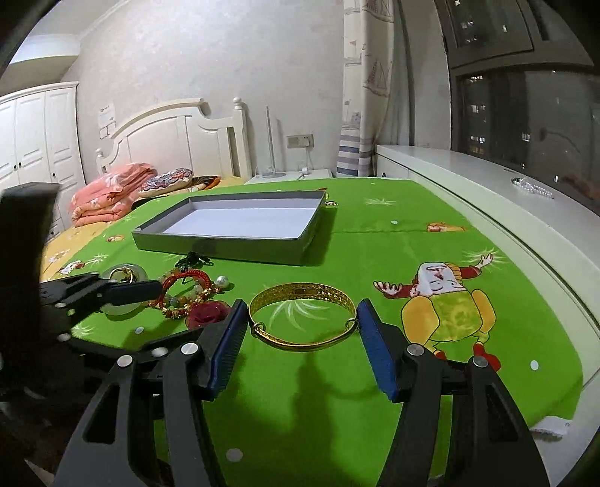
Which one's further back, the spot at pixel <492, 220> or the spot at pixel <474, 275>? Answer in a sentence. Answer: It would be the spot at pixel <492, 220>.
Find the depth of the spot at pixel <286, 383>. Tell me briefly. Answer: Roughly 5.3 inches.
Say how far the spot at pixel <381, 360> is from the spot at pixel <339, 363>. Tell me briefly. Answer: Just about 3.1 inches.
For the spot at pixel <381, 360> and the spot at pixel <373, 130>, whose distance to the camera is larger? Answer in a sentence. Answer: The spot at pixel <373, 130> is further.
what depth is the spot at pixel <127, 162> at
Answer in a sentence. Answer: It's about 58.0 inches away.
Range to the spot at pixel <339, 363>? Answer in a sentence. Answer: It's roughly 5.7 inches from the lens.
